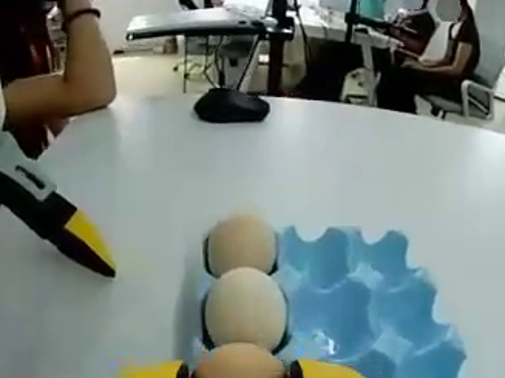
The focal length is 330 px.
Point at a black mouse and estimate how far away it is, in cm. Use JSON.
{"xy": [221, 105], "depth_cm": 41.7}
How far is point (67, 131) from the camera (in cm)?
38.8
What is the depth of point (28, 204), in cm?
18.4
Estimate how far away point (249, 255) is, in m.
0.18
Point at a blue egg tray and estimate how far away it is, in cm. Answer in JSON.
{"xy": [362, 306], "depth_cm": 16.7}
